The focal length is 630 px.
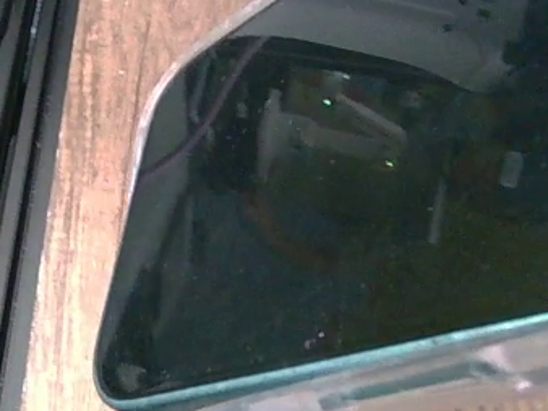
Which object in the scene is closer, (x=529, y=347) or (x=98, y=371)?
(x=529, y=347)

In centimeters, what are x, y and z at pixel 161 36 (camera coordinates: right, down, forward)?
(-7.4, -11.2, 41.5)

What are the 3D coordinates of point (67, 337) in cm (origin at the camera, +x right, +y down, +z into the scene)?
(-10.8, 6.9, 31.8)

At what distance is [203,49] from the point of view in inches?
4.53

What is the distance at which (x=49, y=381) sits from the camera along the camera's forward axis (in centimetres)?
30.6

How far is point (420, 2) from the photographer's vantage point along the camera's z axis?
0.085m

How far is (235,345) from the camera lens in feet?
0.238

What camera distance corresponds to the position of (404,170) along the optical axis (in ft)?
0.235

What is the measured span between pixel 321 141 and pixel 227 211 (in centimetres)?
1.6

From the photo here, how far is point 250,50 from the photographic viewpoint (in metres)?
0.104

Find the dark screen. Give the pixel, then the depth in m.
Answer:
(391, 199), 0.070 m

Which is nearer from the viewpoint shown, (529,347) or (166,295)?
(529,347)

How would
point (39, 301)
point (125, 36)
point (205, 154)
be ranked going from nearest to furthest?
1. point (205, 154)
2. point (39, 301)
3. point (125, 36)

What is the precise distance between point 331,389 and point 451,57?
41 millimetres

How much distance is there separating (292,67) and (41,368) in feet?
0.874

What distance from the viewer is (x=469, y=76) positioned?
0.241 ft

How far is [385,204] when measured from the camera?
0.232 ft

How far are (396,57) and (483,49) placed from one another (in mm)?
11
